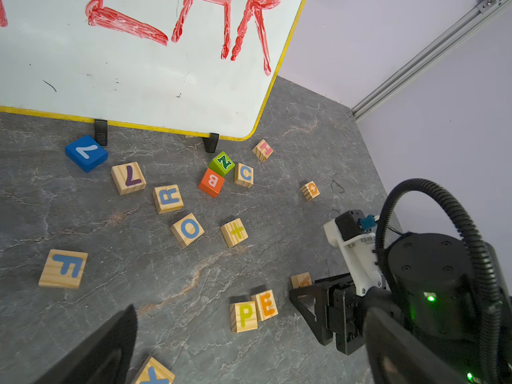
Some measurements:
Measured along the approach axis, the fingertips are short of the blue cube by 196 millimetres.
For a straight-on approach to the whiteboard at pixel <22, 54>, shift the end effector 211 millimetres to the left and 96 millimetres up.
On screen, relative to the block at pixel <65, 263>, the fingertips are lower.
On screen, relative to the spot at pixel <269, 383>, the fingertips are higher.
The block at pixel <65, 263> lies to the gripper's left.
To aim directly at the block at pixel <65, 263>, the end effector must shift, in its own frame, down.
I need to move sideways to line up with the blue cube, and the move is 179 millimetres to the left.
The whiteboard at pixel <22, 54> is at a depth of 222 millimetres.
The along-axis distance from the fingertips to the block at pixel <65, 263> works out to 106 millimetres.
